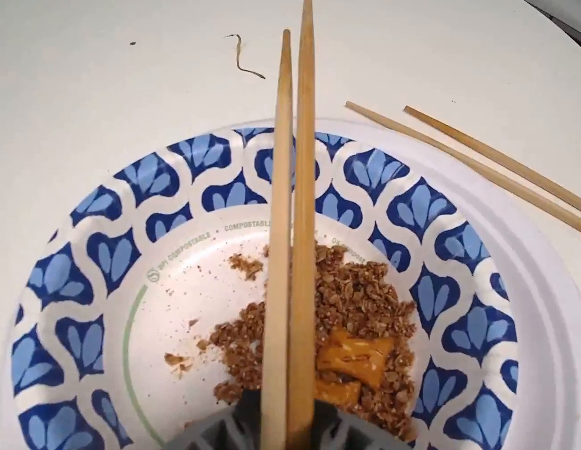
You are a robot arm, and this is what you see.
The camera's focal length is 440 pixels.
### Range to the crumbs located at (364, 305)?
Somewhere near 0.190 meters.

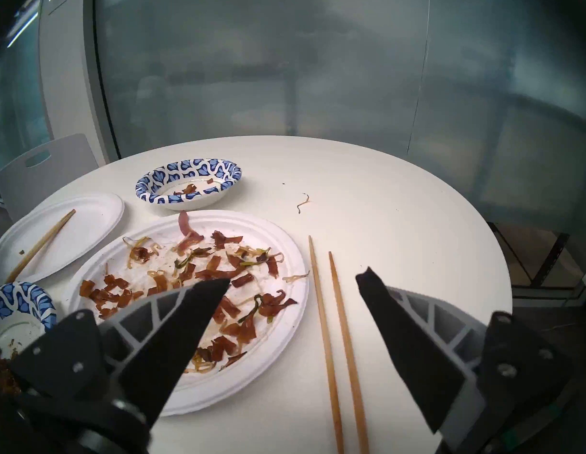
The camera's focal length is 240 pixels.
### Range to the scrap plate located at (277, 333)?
Somewhere near 0.179 meters.

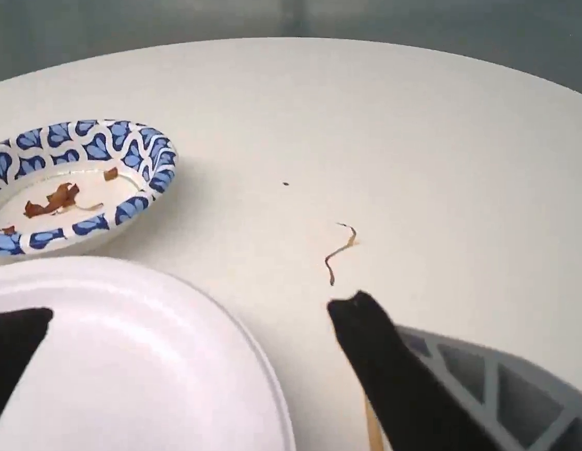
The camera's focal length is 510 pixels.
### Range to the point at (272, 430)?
Somewhere near 0.196 meters.

